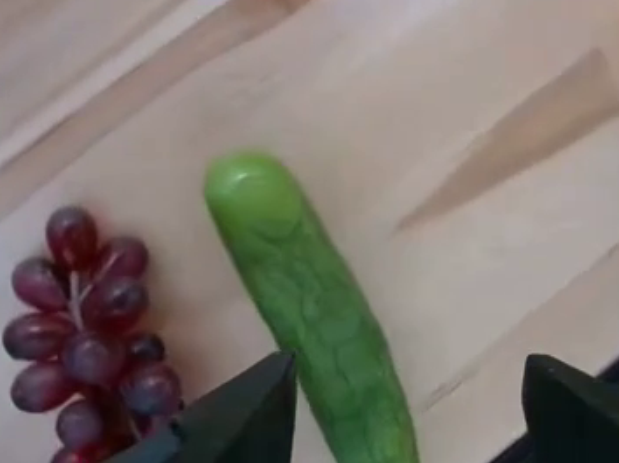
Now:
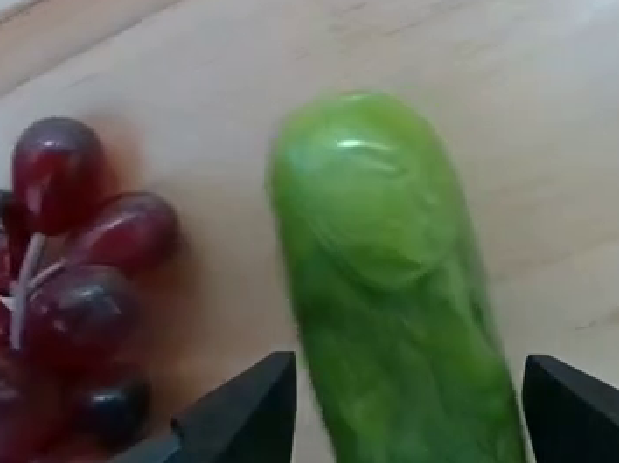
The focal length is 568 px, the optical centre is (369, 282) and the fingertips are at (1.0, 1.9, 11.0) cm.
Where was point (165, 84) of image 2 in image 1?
[119, 176]
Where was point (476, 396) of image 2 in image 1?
[335, 279]
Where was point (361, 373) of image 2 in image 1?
[276, 282]
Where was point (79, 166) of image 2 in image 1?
[85, 231]
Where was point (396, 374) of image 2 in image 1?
[294, 278]
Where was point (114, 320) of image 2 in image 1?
[138, 301]
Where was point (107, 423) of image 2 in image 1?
[147, 359]
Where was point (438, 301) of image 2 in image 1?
[304, 236]
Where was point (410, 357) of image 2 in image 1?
[299, 267]
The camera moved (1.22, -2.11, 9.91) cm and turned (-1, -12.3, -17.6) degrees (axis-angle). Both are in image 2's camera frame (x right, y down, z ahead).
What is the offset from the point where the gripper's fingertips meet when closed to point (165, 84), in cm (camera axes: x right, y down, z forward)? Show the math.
In image 1: (119, 176)
Lens distortion: small
With the camera's turn undone = (119, 176) rotated by (1, 12.3, 17.6) degrees = (293, 124)
Shift in x = 293 − 165 = 128 px
Pixels from centre = 293 − 369 = -76 px
Depth = (focal length × move right − pixels from centre × move ahead) / shift = (568 × 1.22 − (-76) × 9.91) / 128 = (692.96 − (-753.16)) / 128 = 1446.12 / 128 = 11.3 cm
Right of the camera = (x − centre x) × depth / focal length = (165 − 369) × 11.3 / 568 = -4.1 cm
Down from the camera = (y − centre y) × depth / focal length = (84 − 282) × 11.3 / 568 = -3.9 cm
From the fingertips = (right, down, depth) − fingertips = (-4.1, -3.9, 11.3) − (1.0, 1.9, 11.0) = (-5.1, -5.8, 0.3) cm
Between the fingers? no
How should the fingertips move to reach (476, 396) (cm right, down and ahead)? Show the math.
In image 1: (335, 279)
Lens distortion: small
With the camera's turn undone = (335, 279) rotated by (1, 12.3, 17.6) degrees = (460, 278)
Shift in y = 278 − 396 = -118 px
Pixels from centre = 278 − 282 = -4 px
Depth = (focal length × move down − pixels from centre × move ahead) / shift = (568 × (-2.11) − (-4) × 9.91) / (-118) = (-1198.48 − (-39.64)) / (-118) = -1158.84 / (-118) = 9.8 cm
Right of the camera = (x − centre x) × depth / focal length = (476 − 369) × 9.8 / 568 = 1.8 cm
Down from the camera = (y − centre y) × depth / focal length = (396 − 282) × 9.8 / 568 = 2.0 cm
From the fingertips = (right, down, depth) − fingertips = (1.8, 2.0, 9.8) − (1.0, 1.9, 11.0) = (0.8, 0.1, -1.2) cm
Between the fingers? yes
